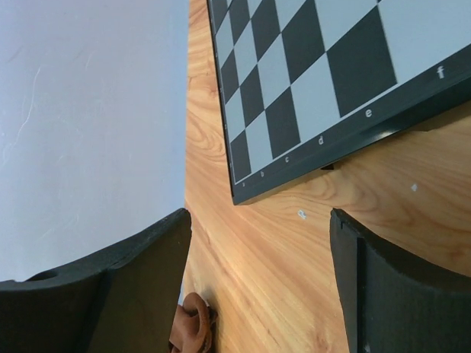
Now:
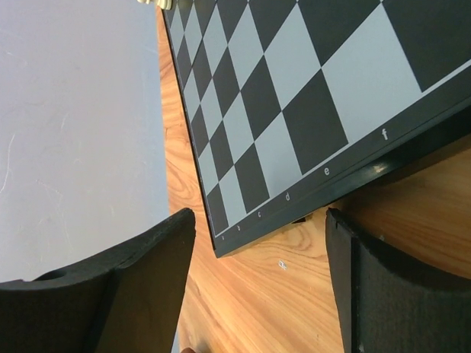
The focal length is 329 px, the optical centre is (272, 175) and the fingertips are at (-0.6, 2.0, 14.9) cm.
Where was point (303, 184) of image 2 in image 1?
[340, 126]
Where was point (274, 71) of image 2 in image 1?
[323, 9]
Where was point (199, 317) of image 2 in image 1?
[206, 265]
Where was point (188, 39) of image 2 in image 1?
out of view
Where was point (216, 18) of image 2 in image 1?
out of view
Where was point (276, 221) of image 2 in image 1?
[302, 167]
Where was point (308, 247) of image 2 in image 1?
[332, 196]
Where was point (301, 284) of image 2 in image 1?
[320, 233]
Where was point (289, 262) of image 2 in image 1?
[310, 211]
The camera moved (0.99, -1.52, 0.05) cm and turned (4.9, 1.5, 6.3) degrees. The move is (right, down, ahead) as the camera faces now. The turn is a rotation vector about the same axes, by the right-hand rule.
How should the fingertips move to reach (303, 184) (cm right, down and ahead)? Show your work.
Same point in image 1: (340, 126)
Lens distortion: small
With the camera's turn undone = (340, 126) rotated by (-4.9, -1.5, -6.3) degrees = (326, 148)
Parallax in y = 148 - 184 = -36 px
Pixels from centre = 148 - 175 = -27 px
Depth = (focal length · move down - pixels from centre · move ahead) / parallax = (329 · (-1.52) - (-27) · 0.05) / (-36) = (-500.08 - (-1.35)) / (-36) = -498.73 / (-36) = 13.9 cm
Right of the camera = (x - centre x) · depth / focal length = (303 - 272) · 13.9 / 329 = 1.3 cm
Down from the camera = (y - centre y) · depth / focal length = (184 - 175) · 13.9 / 329 = 0.4 cm
Offset = (right, down, depth) - fingertips = (1.3, 0.4, 13.9) - (-0.6, 2.0, 14.9) = (1.9, -1.6, -1.0) cm
Between the fingers? maybe
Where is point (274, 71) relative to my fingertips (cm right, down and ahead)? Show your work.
Same point in image 1: (323, 9)
Lens distortion: small
With the camera's turn undone = (323, 9) rotated by (-4.9, -1.5, -6.3) degrees = (296, 39)
Parallax in y = 39 - 71 = -32 px
Pixels from centre = 39 - 175 = -136 px
Depth = (focal length · move down - pixels from centre · move ahead) / parallax = (329 · (-1.52) - (-136) · 0.05) / (-32) = (-500.08 - (-6.8)) / (-32) = -493.28 / (-32) = 15.4 cm
Right of the camera = (x - centre x) · depth / focal length = (274 - 272) · 15.4 / 329 = 0.1 cm
Down from the camera = (y - centre y) · depth / focal length = (71 - 175) · 15.4 / 329 = -4.9 cm
Offset = (right, down, depth) - fingertips = (0.1, -4.9, 15.4) - (-0.6, 2.0, 14.9) = (0.7, -6.9, 0.5) cm
Between the fingers? no
